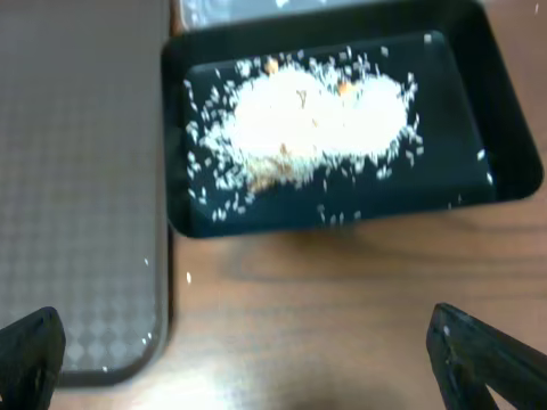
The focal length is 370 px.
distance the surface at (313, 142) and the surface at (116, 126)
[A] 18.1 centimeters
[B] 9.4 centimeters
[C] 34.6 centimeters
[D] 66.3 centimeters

[A]

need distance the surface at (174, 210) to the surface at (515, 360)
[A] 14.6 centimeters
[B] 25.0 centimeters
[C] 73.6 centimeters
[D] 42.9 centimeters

[B]

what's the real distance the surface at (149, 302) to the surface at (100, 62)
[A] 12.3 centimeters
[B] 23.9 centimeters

[B]

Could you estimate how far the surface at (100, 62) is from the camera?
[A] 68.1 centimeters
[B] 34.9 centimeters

[B]

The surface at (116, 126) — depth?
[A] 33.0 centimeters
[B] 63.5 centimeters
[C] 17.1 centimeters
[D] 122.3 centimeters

[A]

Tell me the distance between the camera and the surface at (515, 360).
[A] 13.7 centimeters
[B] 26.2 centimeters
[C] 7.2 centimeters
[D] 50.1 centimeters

[C]

